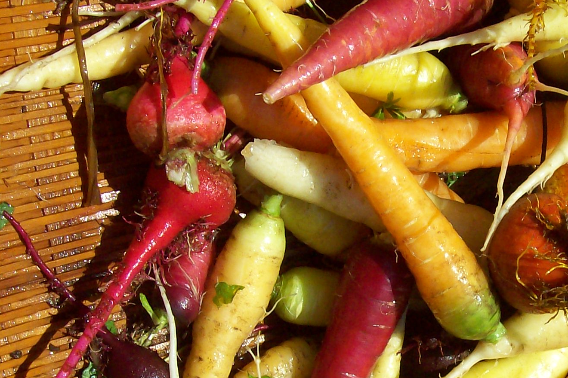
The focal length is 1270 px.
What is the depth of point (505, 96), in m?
0.539
